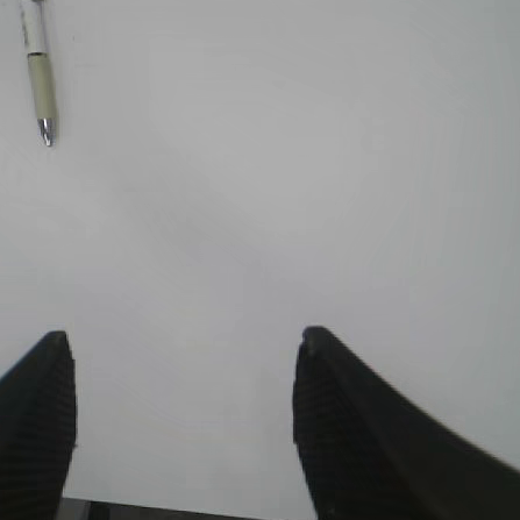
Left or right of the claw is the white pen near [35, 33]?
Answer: left
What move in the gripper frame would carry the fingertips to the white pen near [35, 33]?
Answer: 3.3 inches left / 1.4 inches up / 10.4 inches forward.
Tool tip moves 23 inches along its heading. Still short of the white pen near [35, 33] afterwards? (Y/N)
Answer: N.
